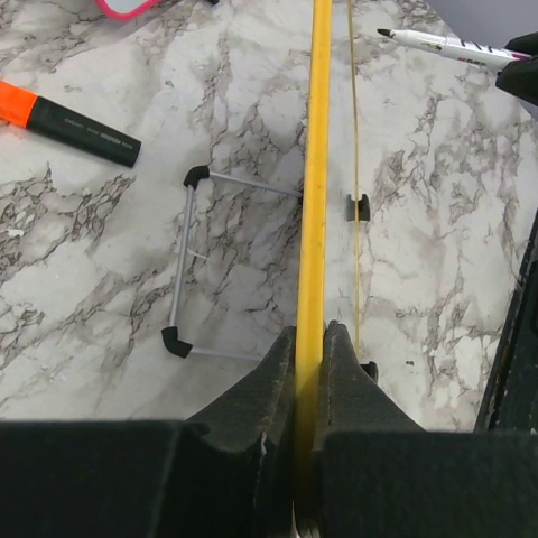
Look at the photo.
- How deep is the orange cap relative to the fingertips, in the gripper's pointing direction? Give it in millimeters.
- 214 millimeters.
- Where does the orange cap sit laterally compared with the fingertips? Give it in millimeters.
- 214 millimeters to the left.
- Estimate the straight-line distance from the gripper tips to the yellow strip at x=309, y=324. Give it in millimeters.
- 32 millimeters.
